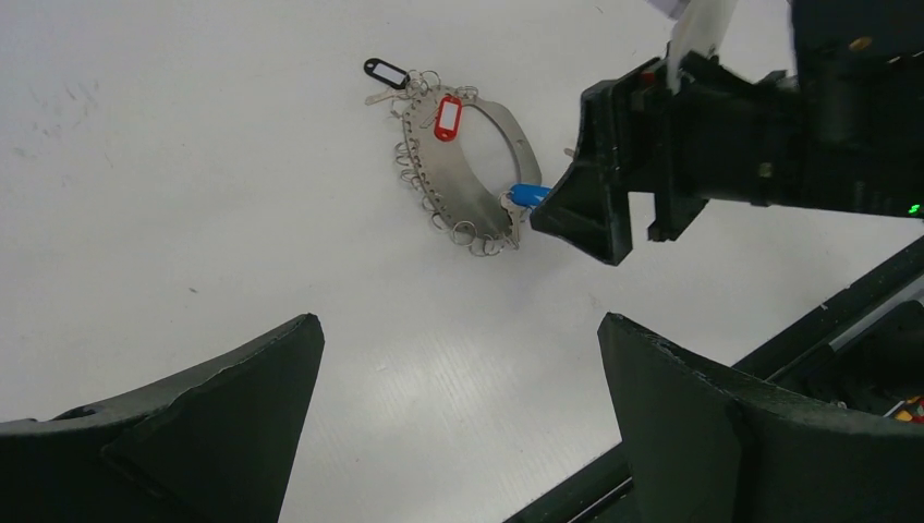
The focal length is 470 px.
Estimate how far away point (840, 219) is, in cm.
53.8
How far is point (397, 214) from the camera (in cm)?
42.8
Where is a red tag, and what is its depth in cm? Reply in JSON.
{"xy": [450, 106], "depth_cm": 46.8}
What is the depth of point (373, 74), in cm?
46.7
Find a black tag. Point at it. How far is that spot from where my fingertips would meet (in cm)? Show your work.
Where the fingertips would meet: pixel (463, 324), depth ≈ 14.9 cm
Black tag: pixel (379, 70), depth ≈ 47.0 cm
Forward = object depth − fingertip depth = 47.0 − 14.9 = 32.1 cm
Right of the fingertips ≈ -8.7 cm
Down from the fingertips ≈ -21.4 cm
Straight-line distance = √(forward² + right² + down²) = √(32.1² + (-8.7)² + (-21.4)²) = 39.5 cm
